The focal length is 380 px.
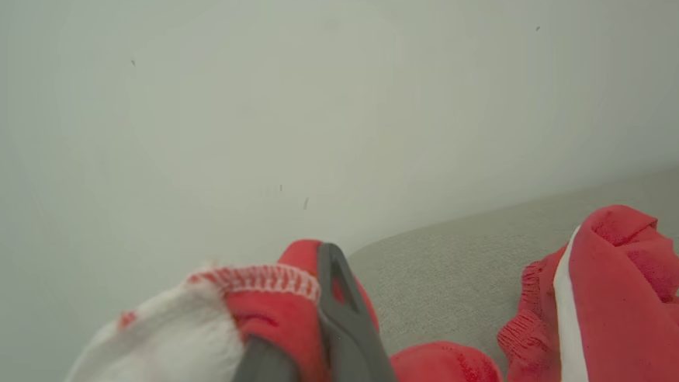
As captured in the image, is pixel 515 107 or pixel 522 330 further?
pixel 515 107

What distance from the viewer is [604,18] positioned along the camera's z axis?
553 millimetres

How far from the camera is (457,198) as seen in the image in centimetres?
62.1

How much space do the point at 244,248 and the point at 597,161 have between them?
0.596 m

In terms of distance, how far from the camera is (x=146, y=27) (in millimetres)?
476

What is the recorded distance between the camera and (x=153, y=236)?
56.1cm

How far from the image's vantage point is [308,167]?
56.5cm

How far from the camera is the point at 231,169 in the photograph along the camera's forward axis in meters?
0.548

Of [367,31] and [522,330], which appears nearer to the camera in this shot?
[522,330]

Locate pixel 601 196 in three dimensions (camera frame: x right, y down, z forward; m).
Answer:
(0.308, 0.006, 0.450)

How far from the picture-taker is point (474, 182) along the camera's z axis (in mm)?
615

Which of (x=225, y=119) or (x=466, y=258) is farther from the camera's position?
(x=225, y=119)

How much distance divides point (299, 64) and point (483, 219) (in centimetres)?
30.6

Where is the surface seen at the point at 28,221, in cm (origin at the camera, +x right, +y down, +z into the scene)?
(-44.9, 4.2, 52.2)

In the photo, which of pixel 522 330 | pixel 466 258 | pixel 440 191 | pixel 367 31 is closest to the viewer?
pixel 522 330

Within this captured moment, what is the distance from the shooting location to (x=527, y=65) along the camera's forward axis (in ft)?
1.844

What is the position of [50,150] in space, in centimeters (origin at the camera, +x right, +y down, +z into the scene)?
(-38.7, -5.5, 49.9)

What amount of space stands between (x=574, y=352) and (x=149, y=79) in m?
0.528

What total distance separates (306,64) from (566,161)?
1.447ft

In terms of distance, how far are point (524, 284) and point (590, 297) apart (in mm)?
80

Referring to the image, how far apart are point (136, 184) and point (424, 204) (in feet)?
1.420

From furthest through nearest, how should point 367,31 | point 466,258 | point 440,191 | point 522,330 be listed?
1. point 440,191
2. point 367,31
3. point 466,258
4. point 522,330

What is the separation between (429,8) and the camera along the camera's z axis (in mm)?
520
